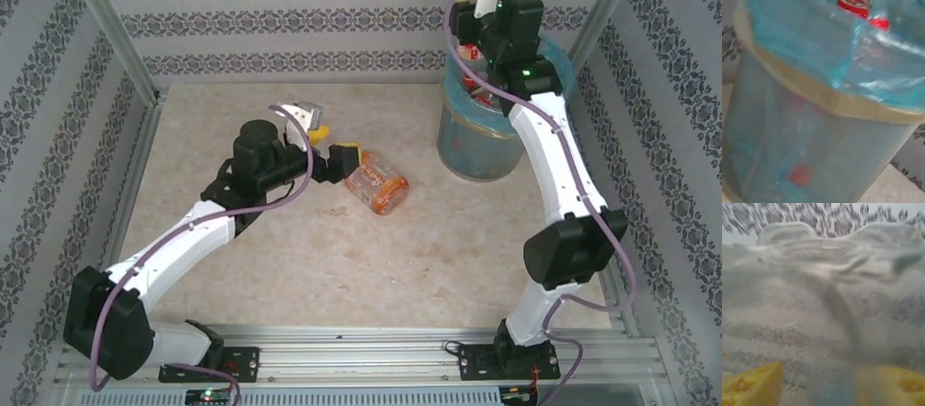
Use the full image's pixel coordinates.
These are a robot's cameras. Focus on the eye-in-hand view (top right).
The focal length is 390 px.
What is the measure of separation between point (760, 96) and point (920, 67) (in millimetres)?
165

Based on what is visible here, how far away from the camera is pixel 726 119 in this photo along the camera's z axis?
0.483 m

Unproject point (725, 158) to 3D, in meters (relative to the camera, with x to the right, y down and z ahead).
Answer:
(-0.126, 0.073, 0.481)

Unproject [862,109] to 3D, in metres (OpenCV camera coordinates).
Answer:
(0.035, 0.008, 0.357)

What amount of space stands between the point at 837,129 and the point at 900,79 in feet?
0.276

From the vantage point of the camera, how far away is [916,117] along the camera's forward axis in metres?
0.370

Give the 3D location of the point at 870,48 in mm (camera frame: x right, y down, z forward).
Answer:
(38, -43, 329)

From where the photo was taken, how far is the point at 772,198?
45.3cm

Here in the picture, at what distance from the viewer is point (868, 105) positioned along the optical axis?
353 mm

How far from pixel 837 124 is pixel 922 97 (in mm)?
84

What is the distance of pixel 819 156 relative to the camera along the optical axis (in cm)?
41.4

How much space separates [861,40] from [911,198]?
1.350 feet

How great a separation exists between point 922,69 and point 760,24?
0.154 meters

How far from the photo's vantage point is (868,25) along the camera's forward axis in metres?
0.326

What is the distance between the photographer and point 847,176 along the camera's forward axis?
43.7cm

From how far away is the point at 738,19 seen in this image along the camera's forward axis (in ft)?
1.292

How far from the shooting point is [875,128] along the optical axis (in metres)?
0.393

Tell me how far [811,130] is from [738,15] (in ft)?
0.449
